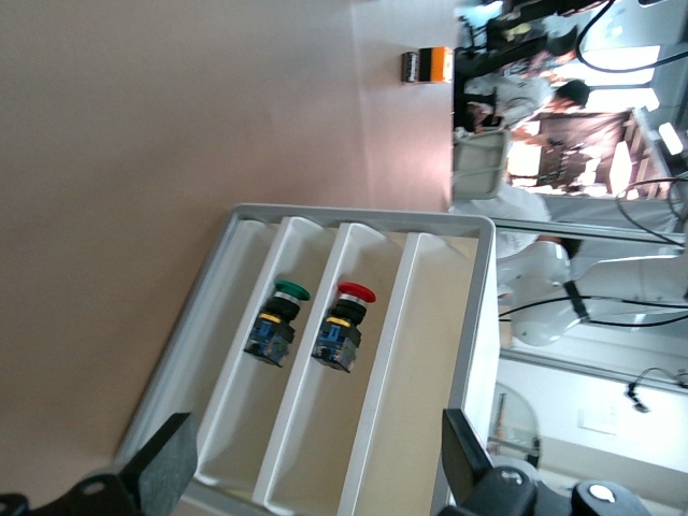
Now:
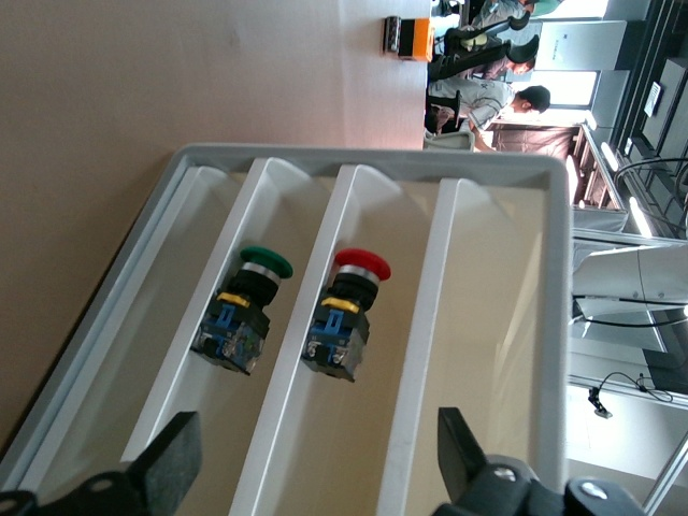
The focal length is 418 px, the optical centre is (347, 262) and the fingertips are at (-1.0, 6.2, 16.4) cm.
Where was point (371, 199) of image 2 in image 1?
[366, 242]
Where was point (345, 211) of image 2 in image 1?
[343, 255]
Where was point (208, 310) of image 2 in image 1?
[254, 324]
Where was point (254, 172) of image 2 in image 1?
[282, 226]
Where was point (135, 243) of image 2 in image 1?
[204, 278]
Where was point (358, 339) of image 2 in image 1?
[350, 344]
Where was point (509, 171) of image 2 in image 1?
[455, 227]
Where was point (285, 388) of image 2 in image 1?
[301, 376]
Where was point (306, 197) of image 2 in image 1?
[322, 239]
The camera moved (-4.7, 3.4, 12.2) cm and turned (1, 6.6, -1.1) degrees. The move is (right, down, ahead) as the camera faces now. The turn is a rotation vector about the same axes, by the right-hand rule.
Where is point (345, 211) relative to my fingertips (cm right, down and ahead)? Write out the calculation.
Match in image 1: (343, 255)
Lens distortion: small
With the camera's turn undone = (343, 255) rotated by (-1, -6.6, 1.1) degrees = (295, 262)
Parallax in y = 262 - 211 = 51 px
Pixels from centre = 262 - 262 = 0 px
Depth = (focal length * move down - pixels from centre * move ahead) / parallax = (418 * 3.4 - 0 * 12.2) / 51 = (1421.2 - 0) / 51 = 1421.2 / 51 = 27.9 cm
Right of the camera = (x - centre x) * depth / focal length = (345 - 347) * 27.9 / 418 = -0.1 cm
Down from the camera = (y - centre y) * depth / focal length = (211 - 262) * 27.9 / 418 = -3.4 cm
Offset = (right, down, depth) - fingertips = (-0.1, -3.4, 27.9) - (-1.0, 6.2, 16.4) = (0.9, -9.6, 11.5) cm
If I closed now, would that point be between the fingertips? no
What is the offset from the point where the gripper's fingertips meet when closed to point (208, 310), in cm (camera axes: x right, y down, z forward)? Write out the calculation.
Match in image 1: (254, 324)
Lens distortion: small, but the shift is too small to rely on once the turn is undone
Depth: about 25.2 cm
Right of the camera = (x - centre x) * depth / focal length = (208 - 347) * 25.2 / 418 = -8.4 cm
Down from the camera = (y - centre y) * depth / focal length = (310 - 262) * 25.2 / 418 = 2.9 cm
Offset = (right, down, depth) - fingertips = (-8.4, 2.9, 25.2) - (-1.0, 6.2, 16.4) = (-7.4, -3.3, 8.8) cm
If I closed now, would that point be between the fingertips? no
